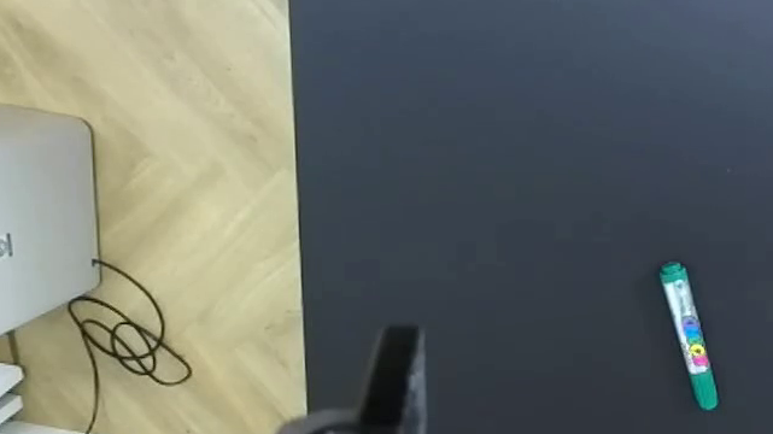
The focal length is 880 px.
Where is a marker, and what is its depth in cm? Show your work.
Location: (674, 277)
Edge pixels: (669, 262), (710, 409)
Span in pixels = √((710 - 669)² + (409 - 262)²) = 153 px
Physical span ≈ 12.1 cm
Distance from the camera = focal length · physical span / span in pixels = 880 · 12.1 / 153 = 69.6 cm
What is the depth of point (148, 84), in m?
1.53
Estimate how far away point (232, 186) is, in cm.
155.6
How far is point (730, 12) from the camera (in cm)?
60.5
